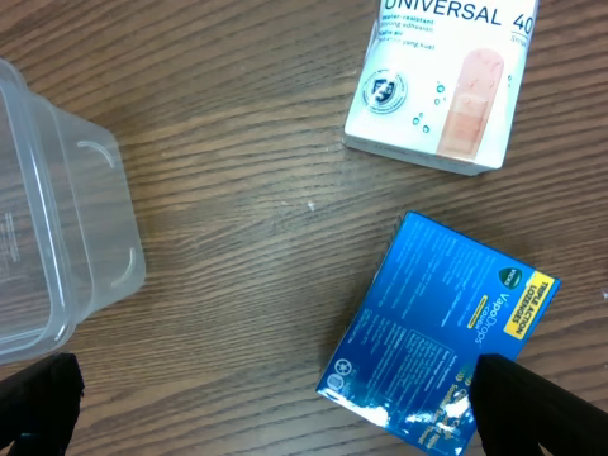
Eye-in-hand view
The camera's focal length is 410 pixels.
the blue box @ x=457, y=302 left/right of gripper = right
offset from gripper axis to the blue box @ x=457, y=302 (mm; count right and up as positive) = [95, -51]
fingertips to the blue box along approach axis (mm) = 103
